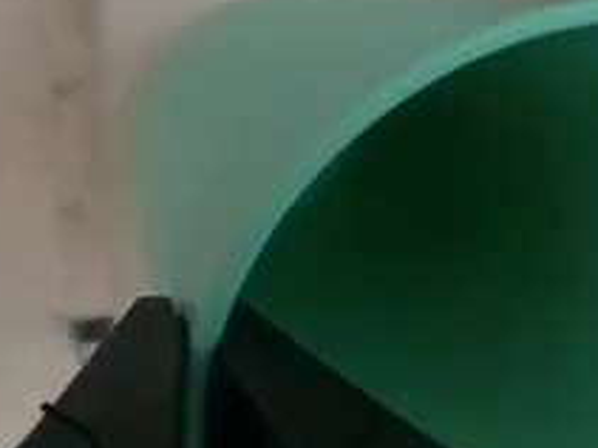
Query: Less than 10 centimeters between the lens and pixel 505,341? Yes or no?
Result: No.
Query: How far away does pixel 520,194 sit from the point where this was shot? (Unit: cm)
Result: Close to 16.7 centimeters.
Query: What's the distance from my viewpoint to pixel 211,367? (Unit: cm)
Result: It's about 9.0 centimeters away.
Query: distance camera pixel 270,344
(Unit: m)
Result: It's roughly 0.091 meters from the lens.
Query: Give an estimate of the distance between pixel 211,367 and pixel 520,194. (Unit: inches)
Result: Roughly 3.6 inches in a straight line.
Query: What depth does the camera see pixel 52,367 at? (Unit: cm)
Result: Its depth is about 37.2 centimeters.
